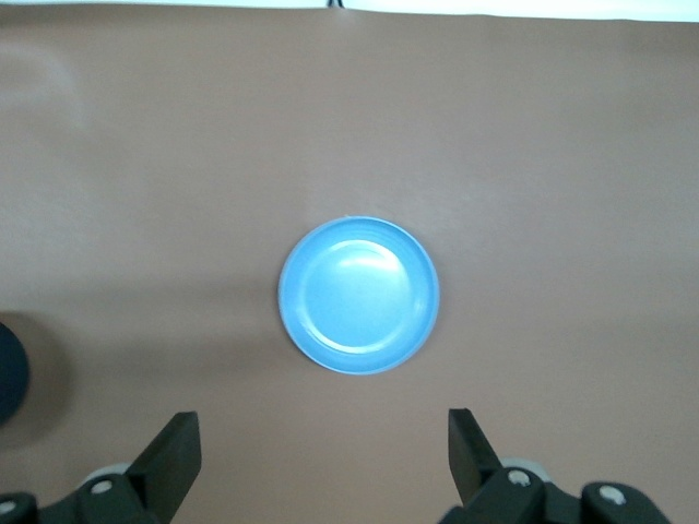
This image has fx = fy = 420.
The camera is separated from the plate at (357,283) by 21.2 inches.
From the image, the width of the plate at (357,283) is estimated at 7.9 inches.
